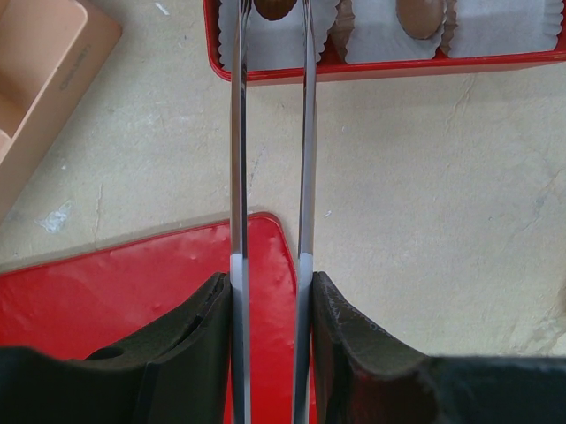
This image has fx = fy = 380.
true distance the surface at (396, 319) to the surface at (511, 279):
4 in
measured depth of the surface at (97, 342):
12 in
the surface at (142, 280) ↔ the surface at (152, 104) distance:
5 in
the surface at (396, 319) depth estimate:
11 in
